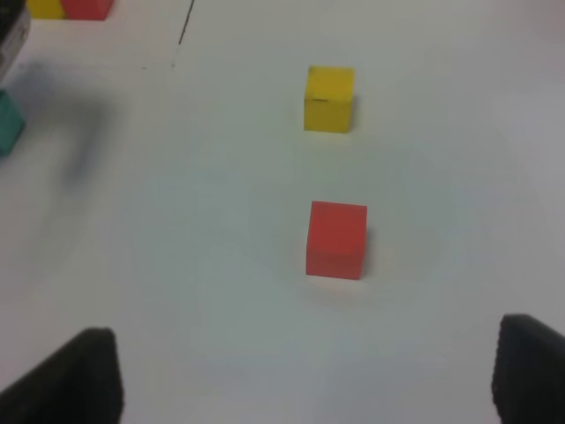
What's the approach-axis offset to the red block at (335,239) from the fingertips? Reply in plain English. The forward distance from the fingertips along the gripper's pointing direction to the red block at (335,239) is 9.2 inches.
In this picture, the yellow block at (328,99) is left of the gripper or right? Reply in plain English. In this image, the yellow block at (328,99) sits on the gripper's right.
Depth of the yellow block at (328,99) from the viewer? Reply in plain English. The camera depth at the yellow block at (328,99) is 17.7 inches.
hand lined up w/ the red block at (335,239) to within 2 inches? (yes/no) no
